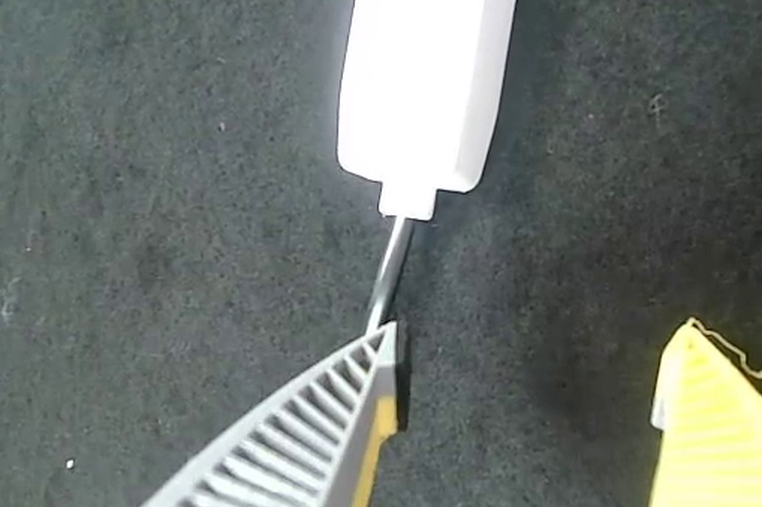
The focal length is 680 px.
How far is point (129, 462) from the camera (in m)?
0.183
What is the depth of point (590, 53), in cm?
14.3
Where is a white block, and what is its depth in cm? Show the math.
Location: (424, 59)
Edges: (345, 61), (502, 85)
Apparent size = √((502 − 345)² + (85 − 61)²) = 159 px
Actual size ≈ 3.4 cm
Depth = focal length × actual size / apparent size = 680 × 3.4 / 159 = 14.5 cm
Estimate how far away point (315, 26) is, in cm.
17.1
